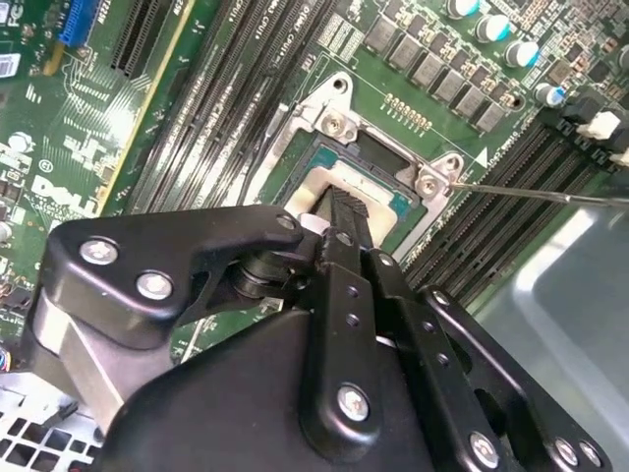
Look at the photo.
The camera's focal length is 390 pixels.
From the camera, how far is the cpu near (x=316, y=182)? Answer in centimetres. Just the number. 15.6
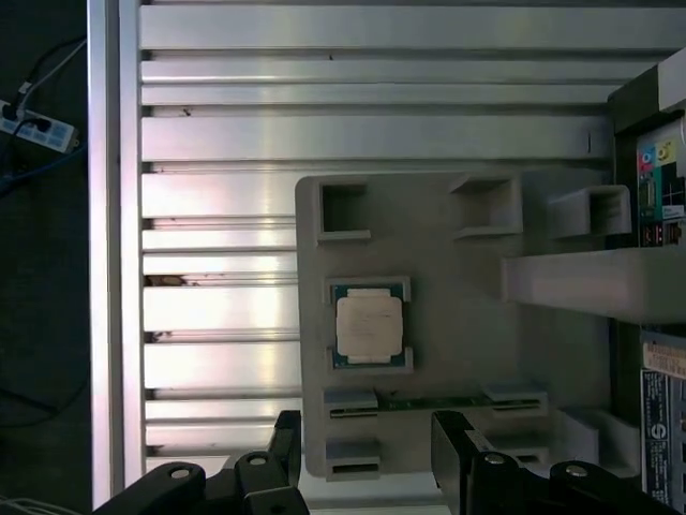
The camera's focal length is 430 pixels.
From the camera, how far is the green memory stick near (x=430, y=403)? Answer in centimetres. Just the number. 28.6
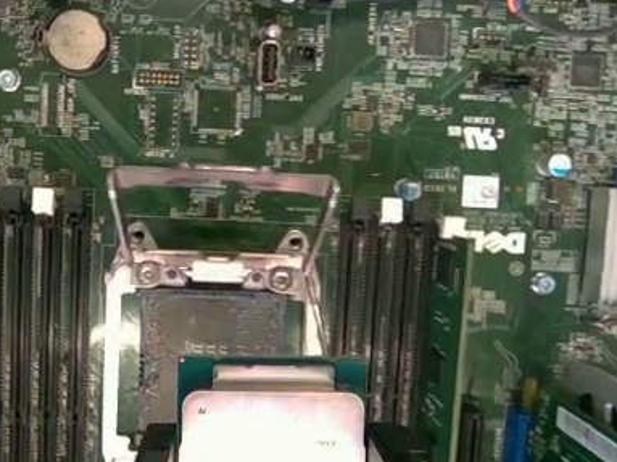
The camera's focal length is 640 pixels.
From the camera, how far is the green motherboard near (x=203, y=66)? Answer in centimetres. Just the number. 21.9
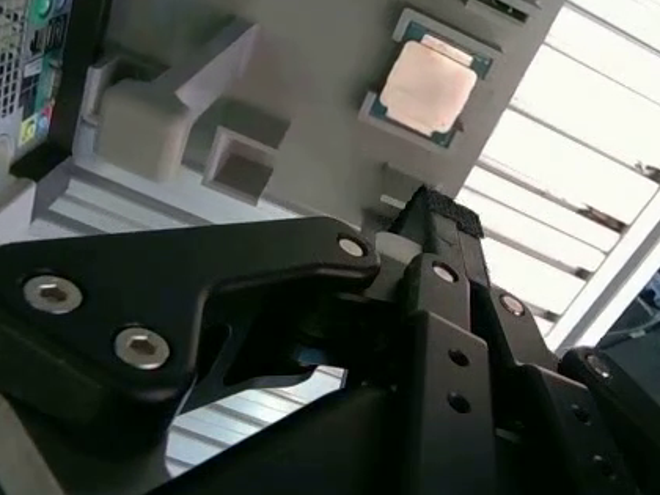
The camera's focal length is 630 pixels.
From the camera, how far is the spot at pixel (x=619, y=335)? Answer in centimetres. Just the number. 136.5
